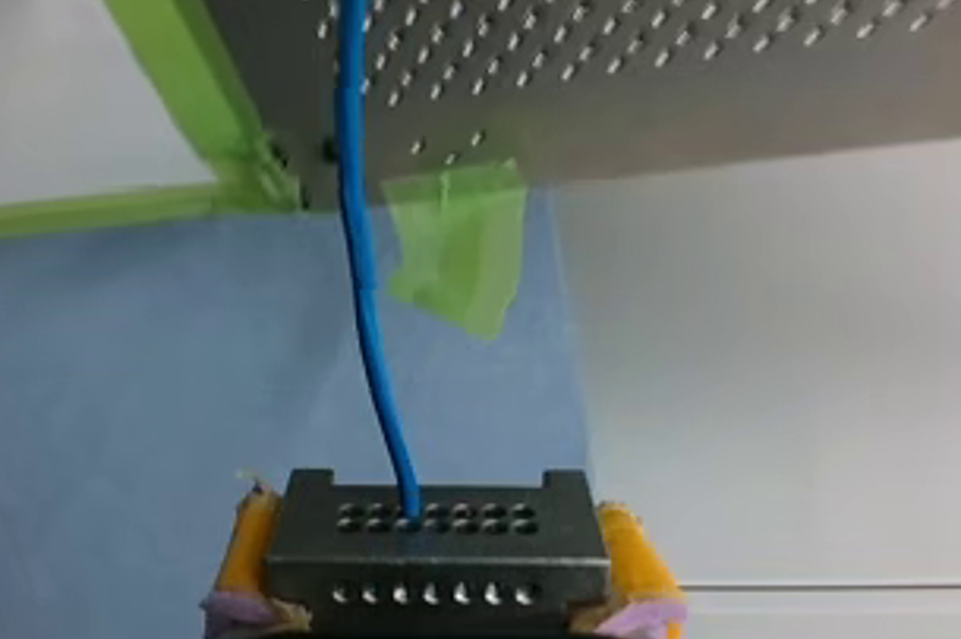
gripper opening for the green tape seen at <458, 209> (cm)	6.3
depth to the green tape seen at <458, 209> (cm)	49.0
